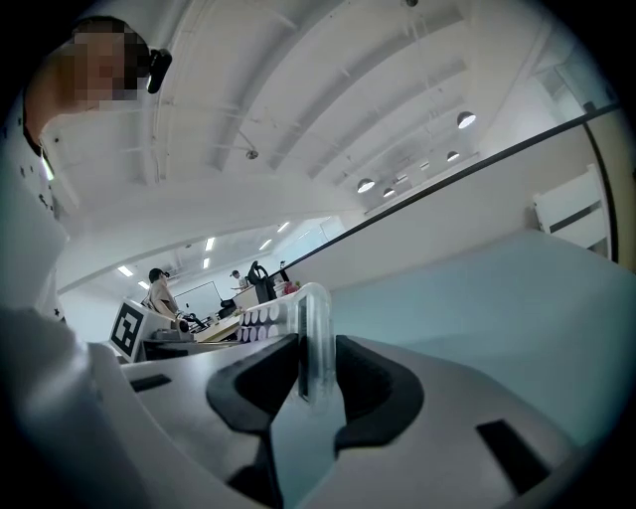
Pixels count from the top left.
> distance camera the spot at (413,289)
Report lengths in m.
Close to 0.39 m.
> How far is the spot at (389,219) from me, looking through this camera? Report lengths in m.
Close to 0.55 m.
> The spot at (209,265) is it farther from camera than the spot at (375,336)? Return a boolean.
true
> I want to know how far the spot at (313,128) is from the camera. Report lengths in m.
The camera is 2.81 m from the spot at (313,128).
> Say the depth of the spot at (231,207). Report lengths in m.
Roughly 2.55 m from the viewpoint.
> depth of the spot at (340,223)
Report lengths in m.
Approximately 5.34 m.
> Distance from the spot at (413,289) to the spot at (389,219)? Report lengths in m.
approx 0.30 m
